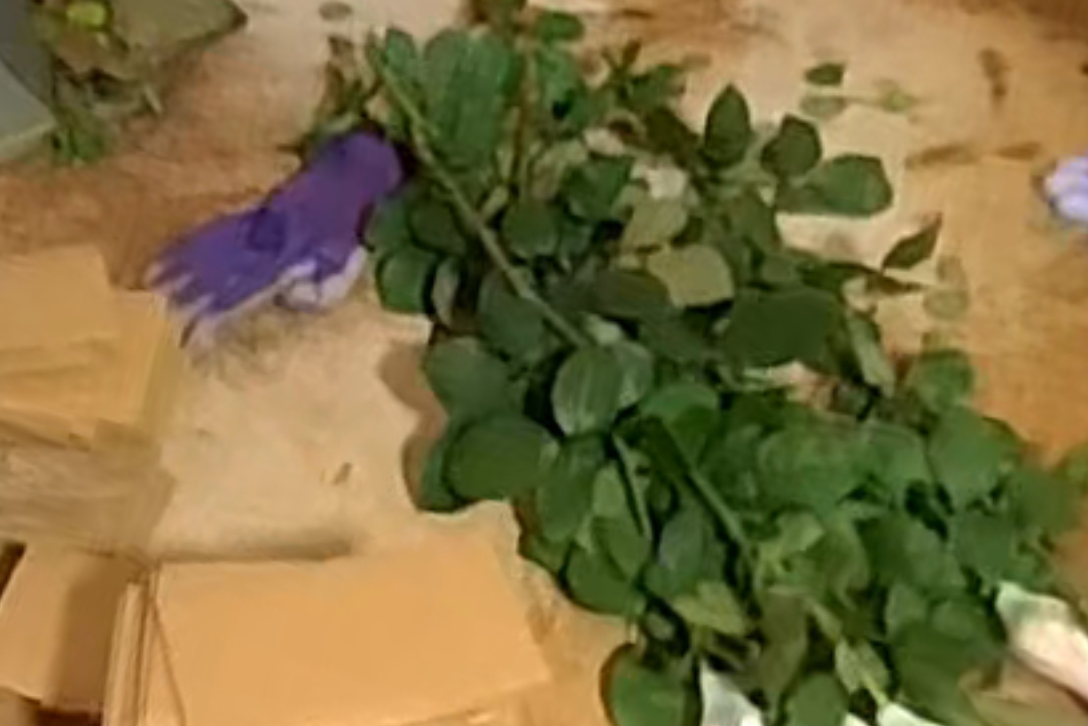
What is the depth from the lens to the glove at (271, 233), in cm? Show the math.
Edge pixels: (176, 317), (404, 163)
Actual span across the view ≈ 16.8 cm
Span in the image = √((404 − 176)² + (317 − 163)²) = 275 px
Focal length ≈ 1750 px
Depth = focal length × actual span / span in the image = 1750 × 16.8 / 275 = 106.9 cm
